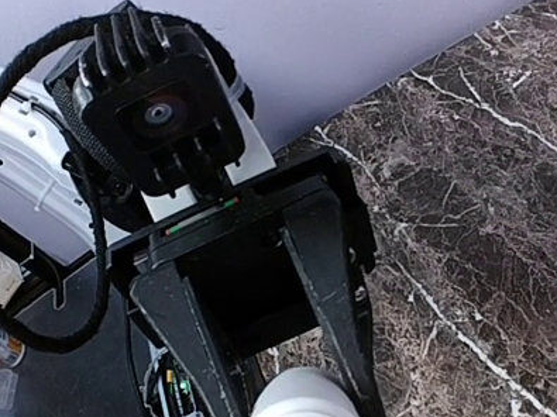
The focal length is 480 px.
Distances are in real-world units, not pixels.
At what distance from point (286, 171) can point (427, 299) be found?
0.323 meters

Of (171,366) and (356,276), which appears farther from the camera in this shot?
(171,366)

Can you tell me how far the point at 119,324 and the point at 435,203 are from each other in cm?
43.8

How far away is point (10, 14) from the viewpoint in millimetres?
495

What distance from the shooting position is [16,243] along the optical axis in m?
0.685

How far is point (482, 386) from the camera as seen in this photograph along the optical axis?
37.7 cm

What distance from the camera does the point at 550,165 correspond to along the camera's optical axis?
1.544 ft

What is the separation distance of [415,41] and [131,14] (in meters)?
0.657

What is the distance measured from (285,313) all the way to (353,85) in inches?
22.58

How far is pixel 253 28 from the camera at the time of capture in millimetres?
610

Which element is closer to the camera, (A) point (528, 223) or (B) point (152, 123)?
(B) point (152, 123)

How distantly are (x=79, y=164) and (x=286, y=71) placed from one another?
0.437 m

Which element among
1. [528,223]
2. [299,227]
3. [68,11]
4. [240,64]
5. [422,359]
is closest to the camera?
[299,227]

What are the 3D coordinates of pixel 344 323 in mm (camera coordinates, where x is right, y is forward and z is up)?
(20, 139, -34)

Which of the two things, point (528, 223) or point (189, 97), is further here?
point (528, 223)

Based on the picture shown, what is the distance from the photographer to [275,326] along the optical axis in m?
0.192

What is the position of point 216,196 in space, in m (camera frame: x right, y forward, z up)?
(-0.023, 0.179, 0.005)

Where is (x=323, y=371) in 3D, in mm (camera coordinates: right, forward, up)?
(14, 139, -49)

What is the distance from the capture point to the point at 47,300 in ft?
2.433

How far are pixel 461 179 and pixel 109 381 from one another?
49.9cm

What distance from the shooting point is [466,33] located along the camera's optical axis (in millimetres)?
703

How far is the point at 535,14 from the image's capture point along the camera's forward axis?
2.021 feet

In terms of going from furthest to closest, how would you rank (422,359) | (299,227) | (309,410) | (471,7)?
(471,7)
(422,359)
(299,227)
(309,410)
